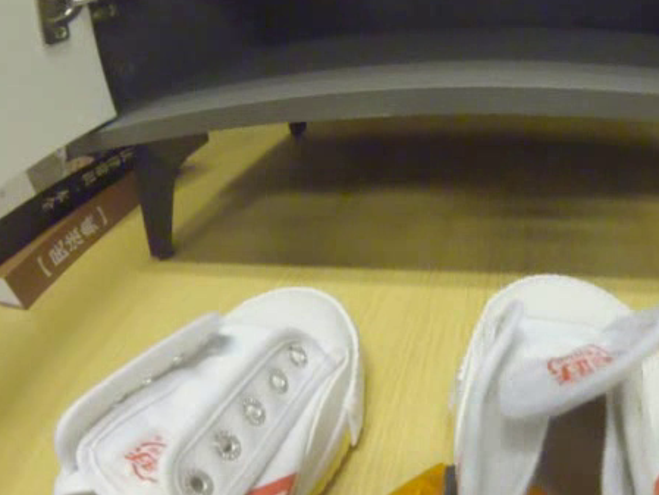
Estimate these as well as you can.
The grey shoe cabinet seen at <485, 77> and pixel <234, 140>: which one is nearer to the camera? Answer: grey shoe cabinet seen at <485, 77>
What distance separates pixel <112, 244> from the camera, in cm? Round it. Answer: 42
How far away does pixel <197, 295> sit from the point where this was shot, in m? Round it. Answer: 0.31
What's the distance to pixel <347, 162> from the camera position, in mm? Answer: 447
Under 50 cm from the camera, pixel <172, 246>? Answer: Yes.
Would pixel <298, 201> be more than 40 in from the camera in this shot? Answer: No.
